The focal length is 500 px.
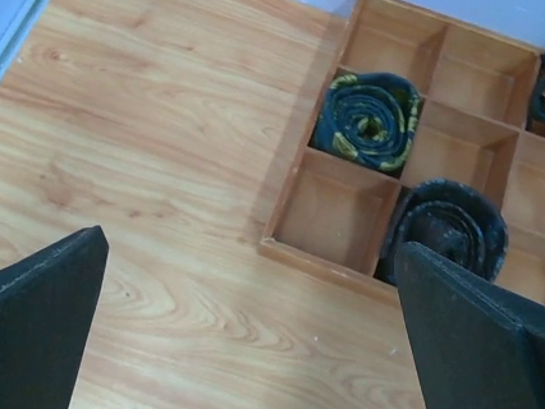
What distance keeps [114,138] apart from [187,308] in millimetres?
170

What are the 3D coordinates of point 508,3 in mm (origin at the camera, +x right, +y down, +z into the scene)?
(201, -171, 423)

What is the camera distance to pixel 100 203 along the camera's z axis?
43.7cm

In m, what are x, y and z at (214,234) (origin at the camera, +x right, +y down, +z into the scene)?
(-0.051, 0.026, 0.436)

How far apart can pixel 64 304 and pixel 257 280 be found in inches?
12.35

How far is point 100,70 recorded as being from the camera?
0.47m

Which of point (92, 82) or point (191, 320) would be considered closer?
point (191, 320)

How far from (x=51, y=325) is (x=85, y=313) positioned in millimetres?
22

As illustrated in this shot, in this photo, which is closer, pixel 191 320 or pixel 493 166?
pixel 191 320

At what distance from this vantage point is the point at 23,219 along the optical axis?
16.84 inches

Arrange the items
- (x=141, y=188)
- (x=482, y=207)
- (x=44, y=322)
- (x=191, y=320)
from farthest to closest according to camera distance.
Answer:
(x=141, y=188)
(x=191, y=320)
(x=482, y=207)
(x=44, y=322)

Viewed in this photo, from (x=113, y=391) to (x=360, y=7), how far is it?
395 millimetres

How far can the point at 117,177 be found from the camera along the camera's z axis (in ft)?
1.46

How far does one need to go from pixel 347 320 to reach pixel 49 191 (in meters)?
0.28

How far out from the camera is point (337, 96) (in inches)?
16.60

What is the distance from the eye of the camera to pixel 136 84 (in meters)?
0.47

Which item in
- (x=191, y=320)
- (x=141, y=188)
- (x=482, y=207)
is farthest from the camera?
(x=141, y=188)

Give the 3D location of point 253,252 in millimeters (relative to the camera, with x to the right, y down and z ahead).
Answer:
(-16, 41, 435)

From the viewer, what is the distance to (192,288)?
1.387ft

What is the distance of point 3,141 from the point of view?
1.463ft

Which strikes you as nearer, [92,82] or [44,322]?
[44,322]

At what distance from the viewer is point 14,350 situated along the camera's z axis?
0.10m

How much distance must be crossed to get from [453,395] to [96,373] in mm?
354
